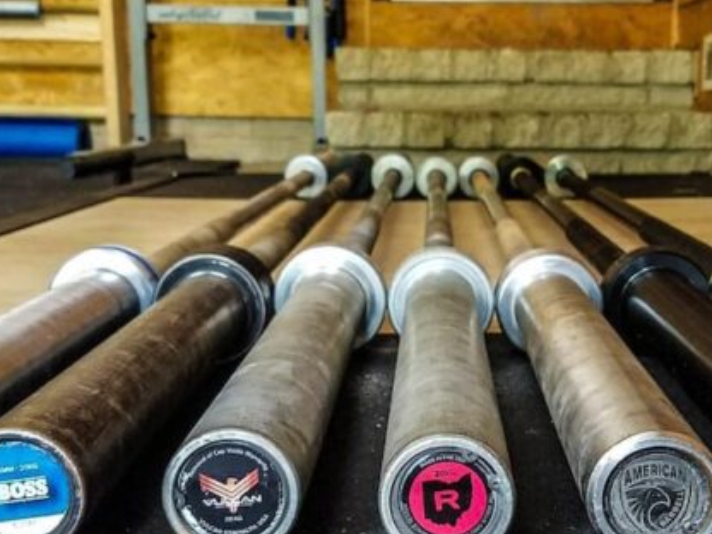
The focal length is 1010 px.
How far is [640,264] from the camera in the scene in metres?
1.15

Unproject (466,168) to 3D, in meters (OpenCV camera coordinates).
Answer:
(0.35, -0.31, 3.21)

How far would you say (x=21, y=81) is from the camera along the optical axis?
5.39 metres

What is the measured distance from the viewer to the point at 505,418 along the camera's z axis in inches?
39.1

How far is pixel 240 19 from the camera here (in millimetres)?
4736

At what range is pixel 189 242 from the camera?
158 cm

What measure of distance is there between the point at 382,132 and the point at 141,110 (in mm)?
1483

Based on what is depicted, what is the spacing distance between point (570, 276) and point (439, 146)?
3087 millimetres

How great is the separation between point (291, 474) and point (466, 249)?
149 centimetres

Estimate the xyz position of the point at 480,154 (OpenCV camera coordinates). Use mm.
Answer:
(515, -461, 4165)

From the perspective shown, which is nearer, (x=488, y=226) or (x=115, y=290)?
(x=115, y=290)

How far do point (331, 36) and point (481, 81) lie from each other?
817mm

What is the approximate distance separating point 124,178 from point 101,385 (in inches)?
118

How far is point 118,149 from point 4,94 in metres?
1.91

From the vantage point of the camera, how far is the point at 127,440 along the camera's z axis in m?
0.74

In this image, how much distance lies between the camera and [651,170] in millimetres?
4147

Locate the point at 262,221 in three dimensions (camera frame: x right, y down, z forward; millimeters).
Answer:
(-192, -93, 2135)

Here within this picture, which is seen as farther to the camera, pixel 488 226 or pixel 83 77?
pixel 83 77

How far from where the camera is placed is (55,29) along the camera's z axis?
5.19 metres

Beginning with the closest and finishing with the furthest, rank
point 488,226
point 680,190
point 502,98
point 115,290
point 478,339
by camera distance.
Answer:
point 478,339 → point 115,290 → point 488,226 → point 680,190 → point 502,98

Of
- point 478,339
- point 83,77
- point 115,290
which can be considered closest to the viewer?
point 478,339

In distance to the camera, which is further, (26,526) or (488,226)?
(488,226)

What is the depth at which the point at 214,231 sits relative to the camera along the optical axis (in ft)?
5.72
